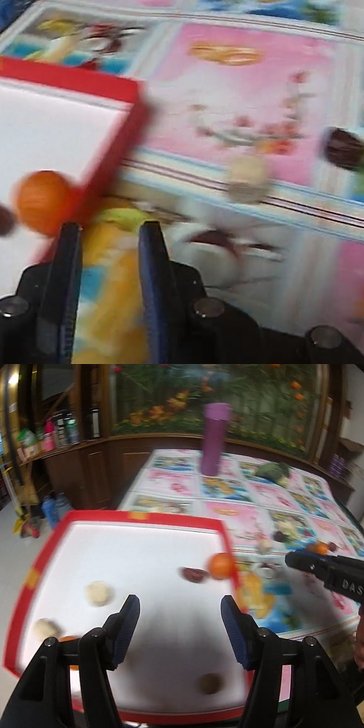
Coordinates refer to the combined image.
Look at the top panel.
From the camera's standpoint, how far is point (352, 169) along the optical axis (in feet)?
0.64

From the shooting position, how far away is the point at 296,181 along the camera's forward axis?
0.20 m

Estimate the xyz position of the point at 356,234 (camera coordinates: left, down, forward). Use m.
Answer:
(-0.086, 0.027, 0.175)

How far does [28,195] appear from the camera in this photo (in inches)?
6.88

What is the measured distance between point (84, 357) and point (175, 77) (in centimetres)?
18.5

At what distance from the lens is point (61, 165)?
0.715 ft

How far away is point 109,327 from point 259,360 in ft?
0.37

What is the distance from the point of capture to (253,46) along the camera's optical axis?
265 mm

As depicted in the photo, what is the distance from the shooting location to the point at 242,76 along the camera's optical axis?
0.818ft

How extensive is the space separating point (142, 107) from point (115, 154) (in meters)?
0.04

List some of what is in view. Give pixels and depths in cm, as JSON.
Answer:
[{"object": "red-rimmed white tray", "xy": [18, 74], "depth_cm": 25.1}, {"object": "patterned tablecloth", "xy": [237, 77], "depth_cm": 24.9}]

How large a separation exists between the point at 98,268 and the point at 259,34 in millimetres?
202

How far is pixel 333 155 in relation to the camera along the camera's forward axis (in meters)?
0.19

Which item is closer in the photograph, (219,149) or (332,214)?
(332,214)

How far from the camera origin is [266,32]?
10.68 inches

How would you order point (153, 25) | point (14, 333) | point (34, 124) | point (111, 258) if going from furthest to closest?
point (153, 25) → point (34, 124) → point (111, 258) → point (14, 333)

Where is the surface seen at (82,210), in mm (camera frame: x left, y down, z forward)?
(48, 14, 183)

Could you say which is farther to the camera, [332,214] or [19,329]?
[332,214]
